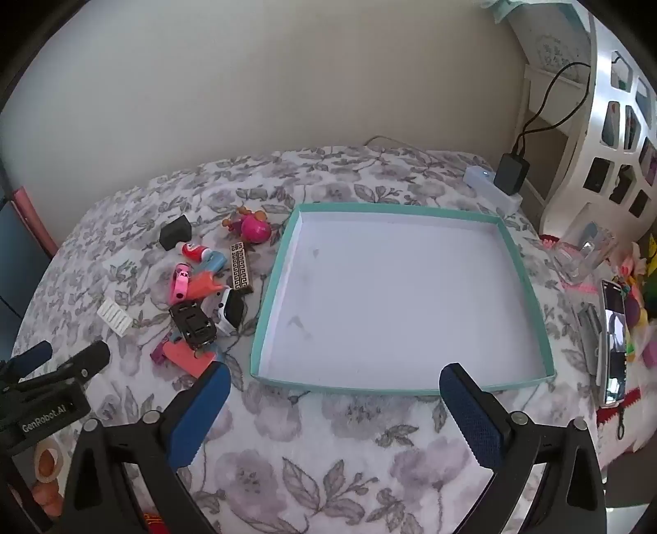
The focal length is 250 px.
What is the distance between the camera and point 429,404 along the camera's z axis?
0.201m

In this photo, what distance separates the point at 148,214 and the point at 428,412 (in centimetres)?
61.9

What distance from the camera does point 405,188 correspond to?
1.276ft

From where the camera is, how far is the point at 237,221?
332mm

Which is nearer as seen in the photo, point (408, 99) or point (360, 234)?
point (360, 234)

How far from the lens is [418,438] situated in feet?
0.604

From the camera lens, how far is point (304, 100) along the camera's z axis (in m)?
0.446

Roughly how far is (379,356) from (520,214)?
1.218ft

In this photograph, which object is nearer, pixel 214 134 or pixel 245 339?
pixel 245 339

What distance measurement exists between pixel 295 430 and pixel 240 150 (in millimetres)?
619

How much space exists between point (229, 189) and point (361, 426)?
44.7 centimetres

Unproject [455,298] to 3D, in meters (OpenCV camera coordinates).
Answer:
(0.137, 0.010, 0.260)

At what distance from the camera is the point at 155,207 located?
1.474 feet

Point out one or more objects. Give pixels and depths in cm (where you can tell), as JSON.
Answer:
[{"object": "floral bedspread", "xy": [328, 443], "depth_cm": 18.9}, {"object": "phone", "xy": [614, 341]}, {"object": "black adapter", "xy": [511, 172], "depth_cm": 30.3}]

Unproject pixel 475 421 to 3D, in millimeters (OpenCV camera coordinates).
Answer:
(49, 46, 69)

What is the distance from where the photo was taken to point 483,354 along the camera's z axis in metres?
0.219

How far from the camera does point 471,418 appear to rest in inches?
2.83

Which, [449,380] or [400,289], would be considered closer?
[449,380]
